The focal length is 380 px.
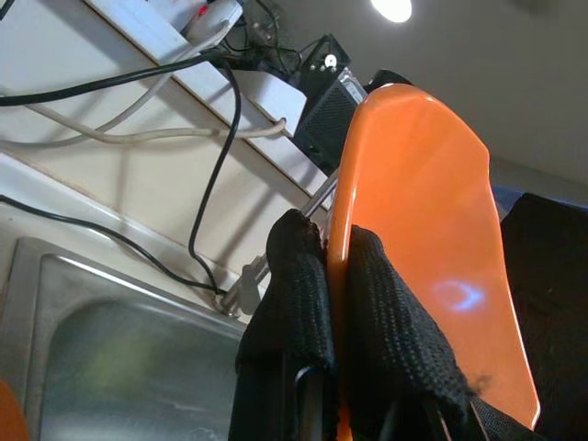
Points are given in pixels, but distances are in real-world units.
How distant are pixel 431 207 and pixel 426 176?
20mm

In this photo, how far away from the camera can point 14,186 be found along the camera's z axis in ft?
1.138

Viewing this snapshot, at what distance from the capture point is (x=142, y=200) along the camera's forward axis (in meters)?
0.433

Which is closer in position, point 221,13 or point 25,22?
point 25,22

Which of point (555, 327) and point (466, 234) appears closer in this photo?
point (466, 234)

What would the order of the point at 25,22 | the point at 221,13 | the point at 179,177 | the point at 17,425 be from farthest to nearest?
the point at 179,177 > the point at 221,13 > the point at 25,22 > the point at 17,425

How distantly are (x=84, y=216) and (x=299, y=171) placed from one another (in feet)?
0.851

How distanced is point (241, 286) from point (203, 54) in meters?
0.264

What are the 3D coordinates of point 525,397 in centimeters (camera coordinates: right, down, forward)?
(11.9, 9.2, 18.9)

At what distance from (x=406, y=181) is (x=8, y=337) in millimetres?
251

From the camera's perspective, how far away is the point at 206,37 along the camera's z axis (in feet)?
1.221

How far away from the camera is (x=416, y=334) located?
2.35 inches

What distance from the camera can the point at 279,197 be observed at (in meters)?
0.524

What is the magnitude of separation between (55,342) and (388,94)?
27.7 cm

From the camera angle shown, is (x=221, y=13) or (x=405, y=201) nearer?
(x=405, y=201)

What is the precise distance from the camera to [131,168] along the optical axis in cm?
40.9

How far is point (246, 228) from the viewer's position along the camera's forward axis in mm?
521

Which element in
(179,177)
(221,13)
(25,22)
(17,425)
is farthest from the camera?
(179,177)

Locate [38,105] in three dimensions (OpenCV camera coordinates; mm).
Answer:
(-214, -95, 300)

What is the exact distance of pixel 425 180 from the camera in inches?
6.47

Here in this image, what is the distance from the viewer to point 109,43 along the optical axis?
0.341 meters

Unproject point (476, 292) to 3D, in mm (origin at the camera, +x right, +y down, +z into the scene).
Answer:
(100, 40, 203)

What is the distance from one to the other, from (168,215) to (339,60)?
0.435 metres
